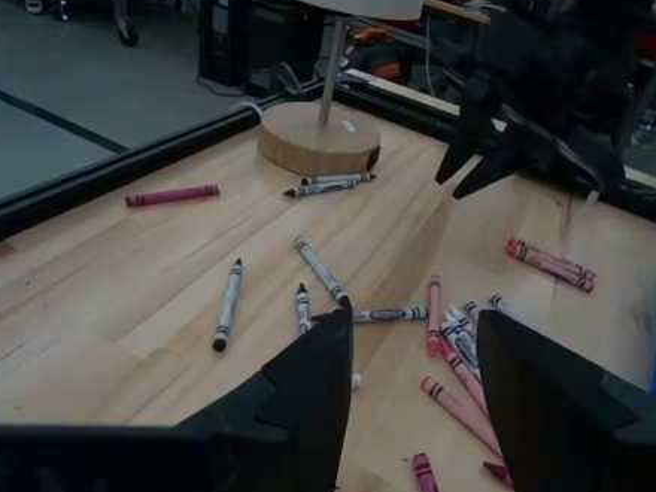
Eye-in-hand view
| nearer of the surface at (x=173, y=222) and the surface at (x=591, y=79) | the surface at (x=591, y=79) |
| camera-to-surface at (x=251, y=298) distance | 360 mm |
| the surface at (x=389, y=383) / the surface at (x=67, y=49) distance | 3373 mm |
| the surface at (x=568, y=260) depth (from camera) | 483 mm |
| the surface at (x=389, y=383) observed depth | 315 mm |
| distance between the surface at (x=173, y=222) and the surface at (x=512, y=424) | 377 mm |
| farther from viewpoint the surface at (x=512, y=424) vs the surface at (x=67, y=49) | the surface at (x=67, y=49) |
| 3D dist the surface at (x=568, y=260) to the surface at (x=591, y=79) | 203 mm |
